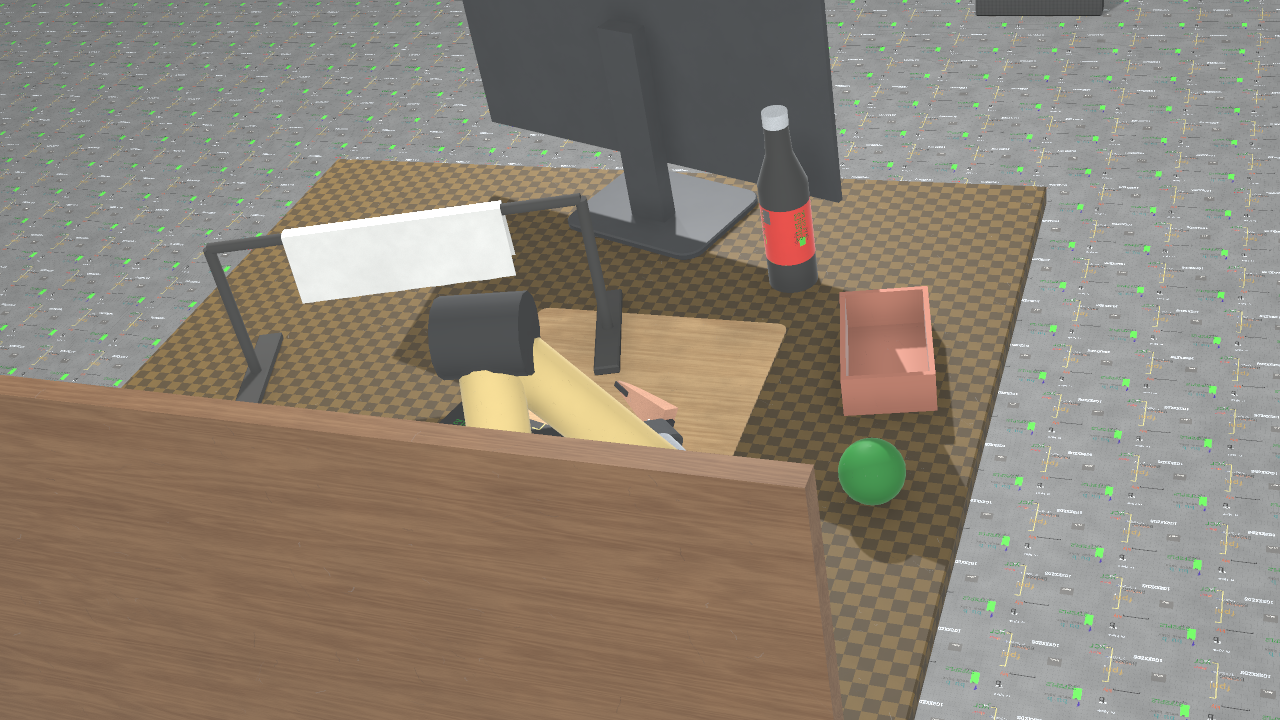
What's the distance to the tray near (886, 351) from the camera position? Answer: 1.67 m
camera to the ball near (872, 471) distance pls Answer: 1.44 m
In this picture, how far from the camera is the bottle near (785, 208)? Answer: 1.73 m
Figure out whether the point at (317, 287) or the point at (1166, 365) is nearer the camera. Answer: The point at (317, 287)
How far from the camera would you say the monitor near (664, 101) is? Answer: 1.87 m
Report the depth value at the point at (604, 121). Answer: 1.96 m
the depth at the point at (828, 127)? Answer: 1.73 m
